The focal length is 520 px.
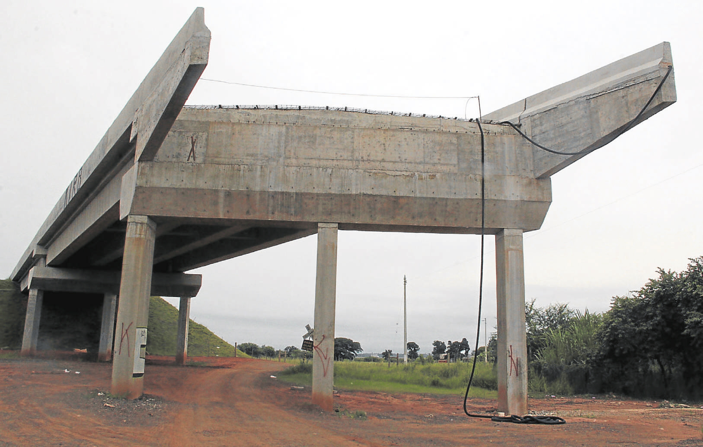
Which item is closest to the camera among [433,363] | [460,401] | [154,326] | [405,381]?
[460,401]

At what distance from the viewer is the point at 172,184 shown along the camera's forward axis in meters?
18.3

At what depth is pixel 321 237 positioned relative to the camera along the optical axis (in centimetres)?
1866

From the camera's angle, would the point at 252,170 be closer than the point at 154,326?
Yes

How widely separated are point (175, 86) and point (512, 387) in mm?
14721

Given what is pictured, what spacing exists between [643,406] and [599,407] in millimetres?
2283

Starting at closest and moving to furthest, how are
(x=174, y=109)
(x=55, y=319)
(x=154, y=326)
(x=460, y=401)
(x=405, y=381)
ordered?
(x=174, y=109), (x=460, y=401), (x=405, y=381), (x=55, y=319), (x=154, y=326)

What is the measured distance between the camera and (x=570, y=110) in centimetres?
1842

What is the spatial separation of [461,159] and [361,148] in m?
3.71

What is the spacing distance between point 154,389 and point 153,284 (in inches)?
681

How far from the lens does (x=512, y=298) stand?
18.7 metres

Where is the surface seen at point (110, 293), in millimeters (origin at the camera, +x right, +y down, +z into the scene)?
(-18239, 5326, 39625)

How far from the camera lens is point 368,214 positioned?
18797 millimetres

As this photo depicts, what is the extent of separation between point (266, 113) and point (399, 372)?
62.2 feet

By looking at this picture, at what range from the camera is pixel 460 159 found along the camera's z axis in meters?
19.3

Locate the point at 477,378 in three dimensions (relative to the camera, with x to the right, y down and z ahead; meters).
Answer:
(6.94, 8.53, 28.69)

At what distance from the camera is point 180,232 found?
960 inches

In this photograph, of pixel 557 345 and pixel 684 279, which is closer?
pixel 684 279

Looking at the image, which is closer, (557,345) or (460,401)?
(460,401)

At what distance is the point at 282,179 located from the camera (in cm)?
1859

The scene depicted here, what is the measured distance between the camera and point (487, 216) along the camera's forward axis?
19078 millimetres

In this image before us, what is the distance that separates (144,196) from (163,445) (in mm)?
9553

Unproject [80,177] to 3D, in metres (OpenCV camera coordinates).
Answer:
(-12.46, -2.10, 24.05)
